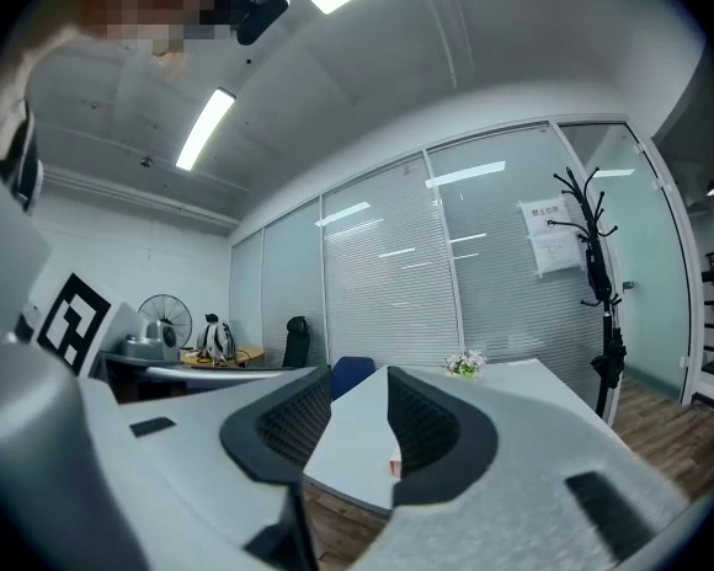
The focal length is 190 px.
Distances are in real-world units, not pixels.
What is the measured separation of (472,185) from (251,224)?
291.6 cm

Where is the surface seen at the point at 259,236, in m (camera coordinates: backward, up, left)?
(-2.407, 0.682, 1.394)

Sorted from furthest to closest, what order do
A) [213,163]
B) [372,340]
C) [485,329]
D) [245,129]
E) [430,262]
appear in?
[213,163], [245,129], [372,340], [430,262], [485,329]

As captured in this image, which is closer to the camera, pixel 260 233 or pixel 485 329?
pixel 485 329

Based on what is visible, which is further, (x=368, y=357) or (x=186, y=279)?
(x=186, y=279)

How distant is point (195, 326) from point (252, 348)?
1.286 m

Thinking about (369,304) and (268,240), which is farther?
(268,240)

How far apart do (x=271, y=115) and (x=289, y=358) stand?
10.036 ft

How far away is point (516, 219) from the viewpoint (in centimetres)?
89.7

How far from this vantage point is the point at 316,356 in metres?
1.627

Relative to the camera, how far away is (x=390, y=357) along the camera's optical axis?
1.279m

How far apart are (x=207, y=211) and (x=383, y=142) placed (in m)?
2.825

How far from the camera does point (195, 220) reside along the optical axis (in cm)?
260.9

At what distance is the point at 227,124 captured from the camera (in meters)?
1.783

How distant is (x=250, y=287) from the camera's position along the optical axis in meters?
2.401

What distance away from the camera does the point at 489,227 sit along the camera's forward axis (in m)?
0.992

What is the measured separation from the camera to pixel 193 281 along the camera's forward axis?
2.466 metres

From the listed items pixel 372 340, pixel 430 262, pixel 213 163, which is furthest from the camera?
pixel 213 163

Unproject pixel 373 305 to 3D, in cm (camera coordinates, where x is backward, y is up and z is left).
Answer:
(-138.6, -15.3, -12.5)

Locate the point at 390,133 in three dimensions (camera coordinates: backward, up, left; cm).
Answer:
(-141.4, 142.1, -31.8)

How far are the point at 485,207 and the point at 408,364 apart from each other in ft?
3.867

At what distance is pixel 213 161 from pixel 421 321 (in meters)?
3.897

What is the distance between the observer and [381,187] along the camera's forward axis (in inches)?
56.44
